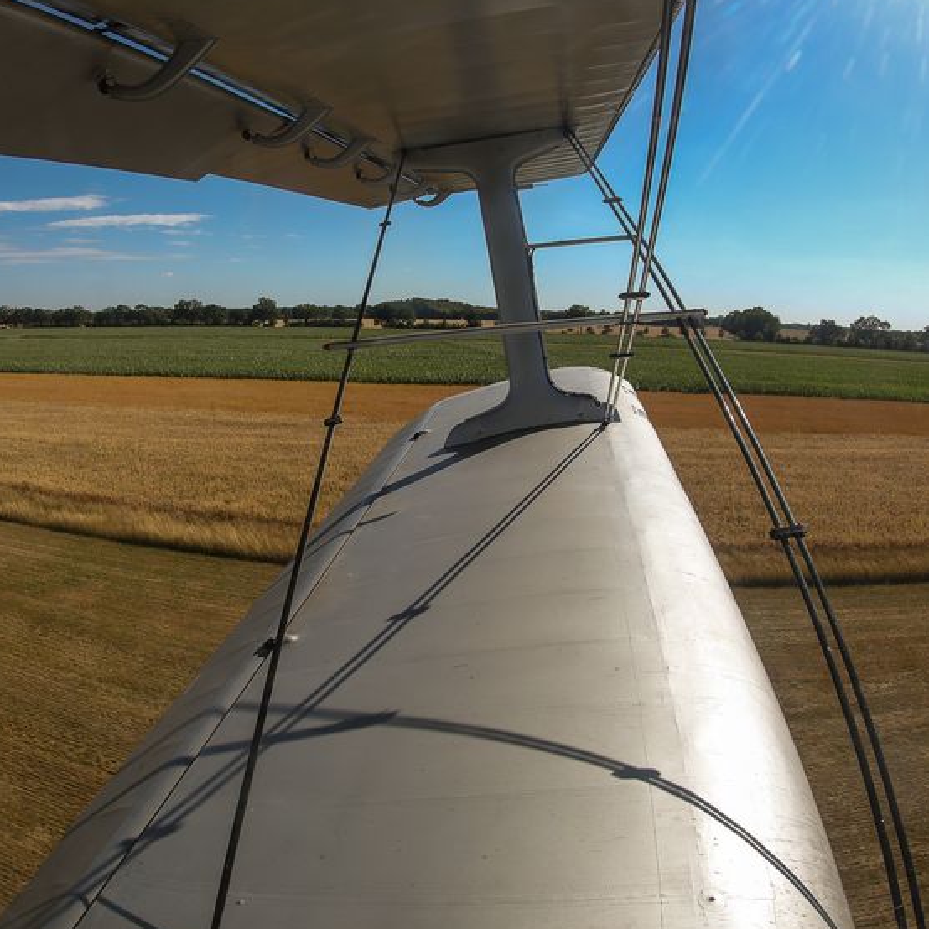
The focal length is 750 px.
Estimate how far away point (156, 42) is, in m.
2.186
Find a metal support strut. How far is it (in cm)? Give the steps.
Location: (510, 285)
Edges: (487, 141), (534, 426)
Size in the image = sqrt((534 - 487)^2 + (426 - 141)^2) = 289 px
Actual size ≈ 180.0 cm
Depth = focal length * actual size / size in the image = 750 * 180.0 / 289 = 467.1 cm
